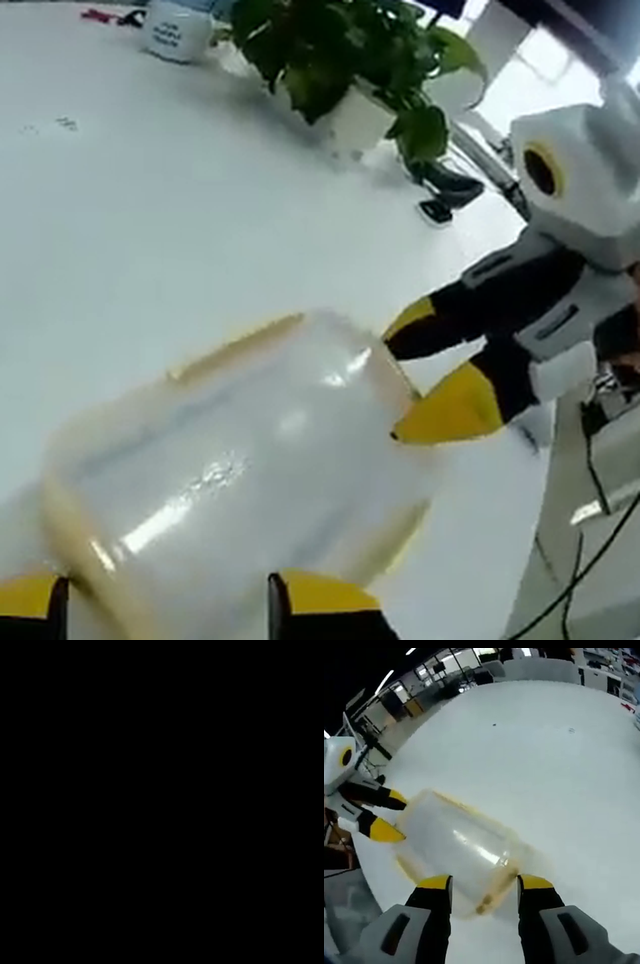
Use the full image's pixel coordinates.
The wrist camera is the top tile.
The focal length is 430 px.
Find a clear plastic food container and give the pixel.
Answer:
(222, 487)

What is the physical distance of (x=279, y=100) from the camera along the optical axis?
0.616 meters

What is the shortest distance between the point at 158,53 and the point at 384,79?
0.339m

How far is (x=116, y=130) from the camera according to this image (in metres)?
0.347

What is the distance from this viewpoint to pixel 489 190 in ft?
4.408

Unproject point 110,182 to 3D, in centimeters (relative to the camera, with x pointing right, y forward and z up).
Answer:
(-15.5, 29.4, 11.3)

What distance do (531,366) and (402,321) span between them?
92 millimetres

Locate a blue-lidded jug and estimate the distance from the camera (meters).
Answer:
(186,10), 0.509 meters

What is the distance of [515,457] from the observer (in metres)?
0.419

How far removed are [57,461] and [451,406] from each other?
177mm

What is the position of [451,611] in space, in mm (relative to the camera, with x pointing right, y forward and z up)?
(114, 251, -199)

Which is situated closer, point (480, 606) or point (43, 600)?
point (43, 600)

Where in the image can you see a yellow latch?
(87, 566)

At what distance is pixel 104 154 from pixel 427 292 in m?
0.365

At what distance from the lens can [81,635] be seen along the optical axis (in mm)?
120

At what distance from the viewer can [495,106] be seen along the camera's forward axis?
404.5cm

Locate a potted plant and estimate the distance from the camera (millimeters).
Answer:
(343, 41), 443 millimeters

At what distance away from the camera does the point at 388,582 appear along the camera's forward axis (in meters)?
0.233

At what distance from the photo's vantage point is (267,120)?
55.3 cm

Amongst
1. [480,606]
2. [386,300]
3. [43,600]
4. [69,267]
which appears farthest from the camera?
[386,300]

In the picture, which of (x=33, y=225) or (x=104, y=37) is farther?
(x=104, y=37)
